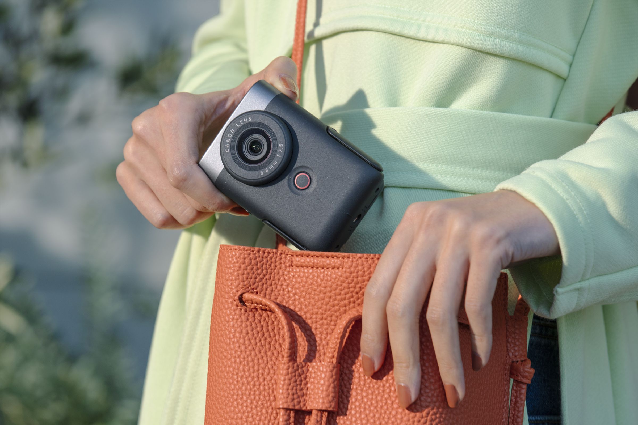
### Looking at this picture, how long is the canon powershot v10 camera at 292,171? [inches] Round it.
~3 inches

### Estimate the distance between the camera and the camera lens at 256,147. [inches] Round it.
~15 inches

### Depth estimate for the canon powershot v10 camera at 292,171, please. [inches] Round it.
~15 inches

